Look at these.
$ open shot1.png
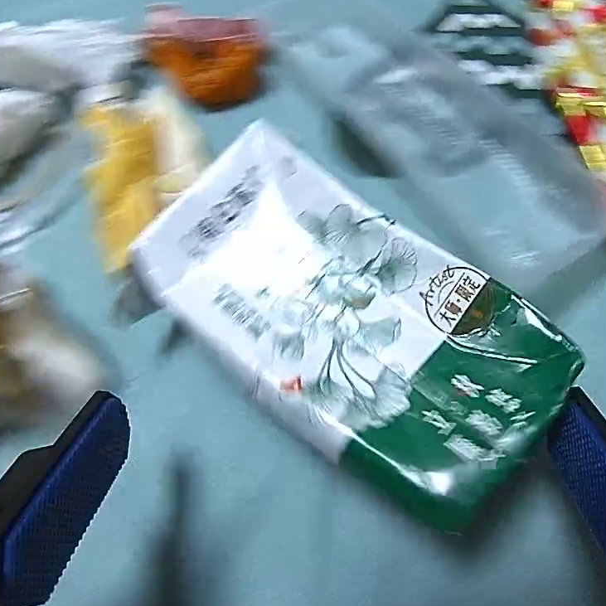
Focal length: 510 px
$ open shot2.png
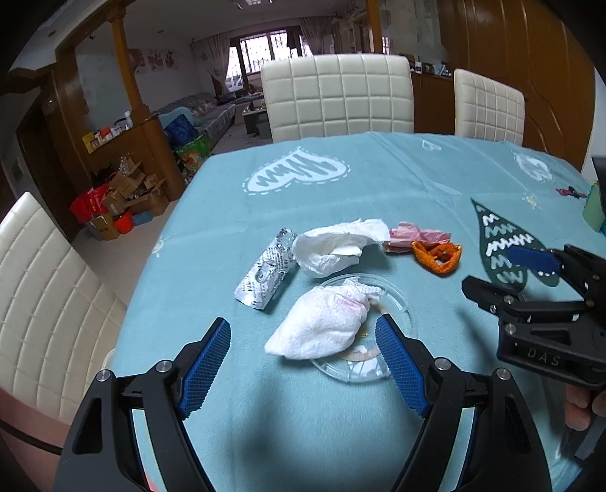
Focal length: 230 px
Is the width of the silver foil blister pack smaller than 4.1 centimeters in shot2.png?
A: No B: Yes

B: Yes

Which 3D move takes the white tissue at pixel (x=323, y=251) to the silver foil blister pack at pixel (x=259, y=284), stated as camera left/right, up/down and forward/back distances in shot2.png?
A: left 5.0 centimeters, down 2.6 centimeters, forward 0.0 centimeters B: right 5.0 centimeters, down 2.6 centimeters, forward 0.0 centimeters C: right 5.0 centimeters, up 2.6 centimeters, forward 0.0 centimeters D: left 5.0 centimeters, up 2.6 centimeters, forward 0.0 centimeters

A: left 5.0 centimeters, down 2.6 centimeters, forward 0.0 centimeters

